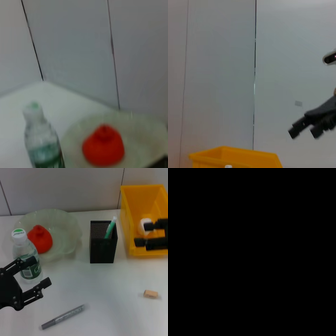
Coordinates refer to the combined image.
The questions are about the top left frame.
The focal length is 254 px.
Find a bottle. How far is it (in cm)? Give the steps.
Pixel: (44, 148)
Opposite edges: (25, 146), (58, 138)
Size in pixels = √((58 - 25)² + (146 - 138)²) = 34 px
True size ≈ 5.6 cm
Distance = focal length · true size / size in pixels = 254 · 5.6 / 34 = 41.8 cm
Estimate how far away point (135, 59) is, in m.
0.569
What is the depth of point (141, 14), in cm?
50.8
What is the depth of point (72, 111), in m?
0.734
